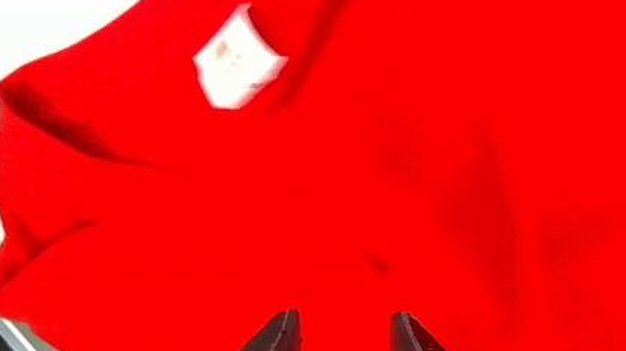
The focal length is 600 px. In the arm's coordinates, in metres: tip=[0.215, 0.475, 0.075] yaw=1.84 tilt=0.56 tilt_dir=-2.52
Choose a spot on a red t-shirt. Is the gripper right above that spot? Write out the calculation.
Red t-shirt: pixel (535, 132)
Spot straight below the gripper: (378, 251)
Offset right in the image ≈ 0.045 m
Offset up in the image ≈ 0.039 m
Image right, in the arm's axes = (cos(yaw), sin(yaw)) = (cos(1.84), sin(1.84)) = (-0.266, 0.964)
Image up, in the arm's axes = (-sin(yaw), cos(yaw)) = (-0.964, -0.266)
Move = offset right × image right + offset up × image up = 0.045 × (-0.266, 0.964) + 0.039 × (-0.964, -0.266) = (-0.050, 0.033) m
Goal = tip + move = (0.215, 0.475) + (-0.050, 0.033) = (0.165, 0.508) m
Distance to move = √((-0.050)² + 0.033²) = 0.060 m
Lined up (within 0.02 m)? 0.060 ≥ 0.02, so no
